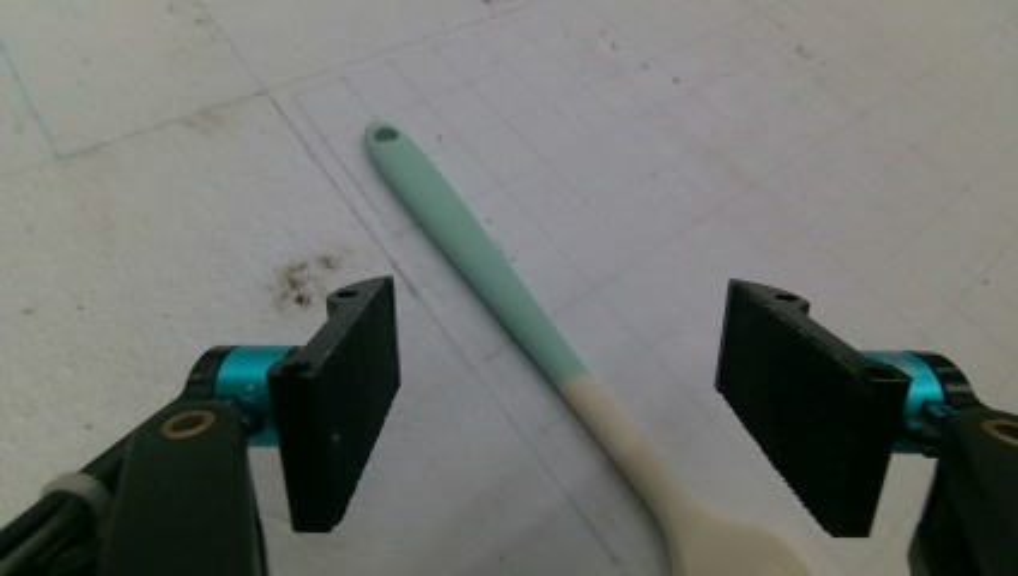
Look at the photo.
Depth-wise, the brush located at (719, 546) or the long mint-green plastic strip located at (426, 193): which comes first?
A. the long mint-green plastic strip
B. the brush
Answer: B
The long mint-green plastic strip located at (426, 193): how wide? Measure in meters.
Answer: 0.013 m
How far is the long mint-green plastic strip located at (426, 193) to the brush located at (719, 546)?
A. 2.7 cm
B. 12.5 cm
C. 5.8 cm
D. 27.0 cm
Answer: B
